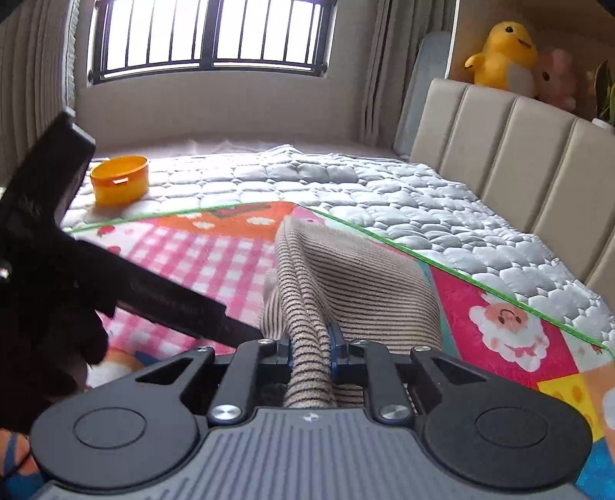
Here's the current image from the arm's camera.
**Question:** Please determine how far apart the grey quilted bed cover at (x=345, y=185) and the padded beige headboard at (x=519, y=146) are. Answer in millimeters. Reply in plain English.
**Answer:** The straight-line distance between the grey quilted bed cover at (x=345, y=185) and the padded beige headboard at (x=519, y=146) is 462mm.

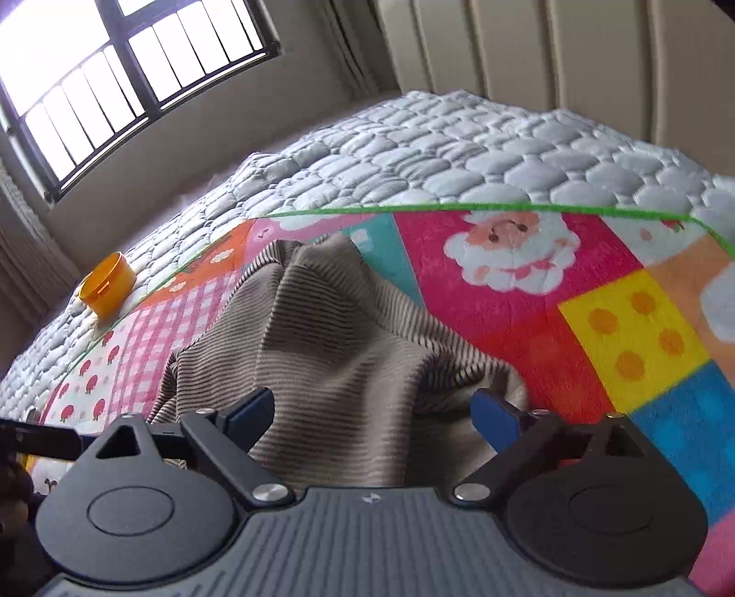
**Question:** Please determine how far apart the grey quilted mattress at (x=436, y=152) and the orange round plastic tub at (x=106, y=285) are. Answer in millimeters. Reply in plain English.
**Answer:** The straight-line distance between the grey quilted mattress at (x=436, y=152) and the orange round plastic tub at (x=106, y=285) is 585mm.

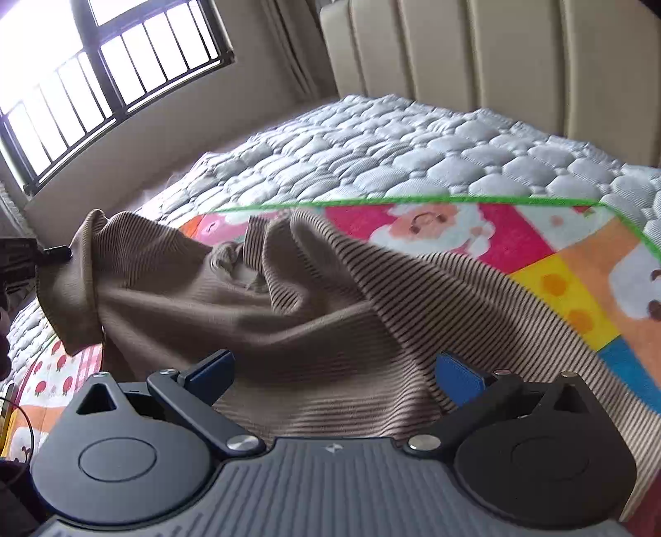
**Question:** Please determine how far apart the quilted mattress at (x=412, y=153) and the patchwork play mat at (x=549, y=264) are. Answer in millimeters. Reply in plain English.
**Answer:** The straight-line distance between the quilted mattress at (x=412, y=153) and the patchwork play mat at (x=549, y=264) is 286mm.

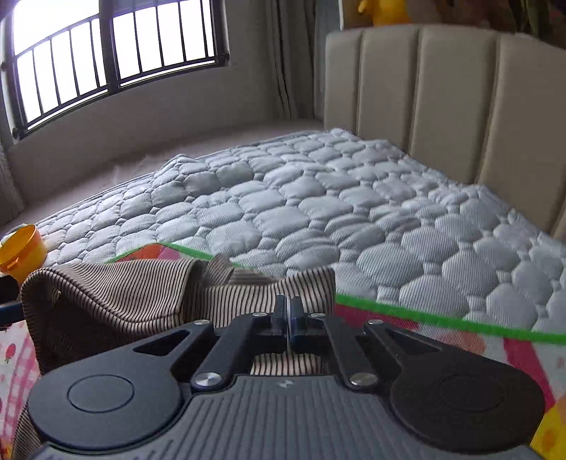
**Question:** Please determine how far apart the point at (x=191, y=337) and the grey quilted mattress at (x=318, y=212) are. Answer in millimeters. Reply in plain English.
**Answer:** The straight-line distance between the point at (x=191, y=337) and the grey quilted mattress at (x=318, y=212) is 309mm.

